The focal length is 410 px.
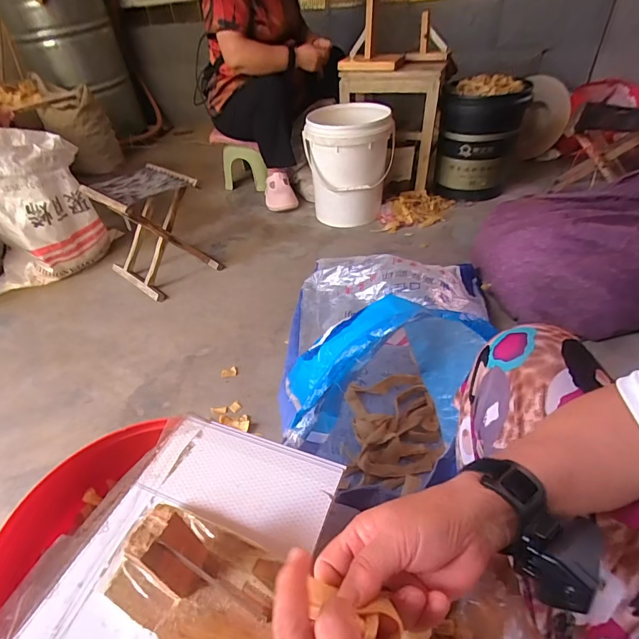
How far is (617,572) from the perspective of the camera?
350 millimetres

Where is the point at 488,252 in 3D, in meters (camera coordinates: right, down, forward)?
(0.465, -0.181, 1.192)

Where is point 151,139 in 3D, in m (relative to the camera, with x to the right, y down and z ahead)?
(-1.048, -1.102, 2.527)

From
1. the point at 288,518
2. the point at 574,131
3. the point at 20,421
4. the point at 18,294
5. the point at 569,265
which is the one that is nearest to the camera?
the point at 288,518

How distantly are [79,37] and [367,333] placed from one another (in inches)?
98.80

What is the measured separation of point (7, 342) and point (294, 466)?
119.0 centimetres

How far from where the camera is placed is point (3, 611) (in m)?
0.30

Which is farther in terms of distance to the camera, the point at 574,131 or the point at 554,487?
the point at 574,131

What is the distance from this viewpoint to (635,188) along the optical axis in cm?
113.4

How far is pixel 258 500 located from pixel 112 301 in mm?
1121

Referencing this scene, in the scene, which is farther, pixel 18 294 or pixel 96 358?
pixel 18 294

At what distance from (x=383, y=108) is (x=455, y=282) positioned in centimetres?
81.9

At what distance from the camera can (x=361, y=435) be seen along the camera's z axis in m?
0.82

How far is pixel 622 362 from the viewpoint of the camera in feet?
3.25

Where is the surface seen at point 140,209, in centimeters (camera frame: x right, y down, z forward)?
(-50.8, -30.6, 113.1)

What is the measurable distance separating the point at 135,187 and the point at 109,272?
33.0 centimetres

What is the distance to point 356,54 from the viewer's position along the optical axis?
1.51 metres

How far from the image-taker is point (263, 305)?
1.21 meters

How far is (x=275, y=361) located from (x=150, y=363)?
1.078 ft

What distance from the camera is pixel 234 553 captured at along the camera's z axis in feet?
1.02

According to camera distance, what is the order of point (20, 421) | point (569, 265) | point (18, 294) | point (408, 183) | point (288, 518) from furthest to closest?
point (408, 183)
point (18, 294)
point (569, 265)
point (20, 421)
point (288, 518)

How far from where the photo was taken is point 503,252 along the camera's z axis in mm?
1127

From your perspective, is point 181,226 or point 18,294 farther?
point 181,226
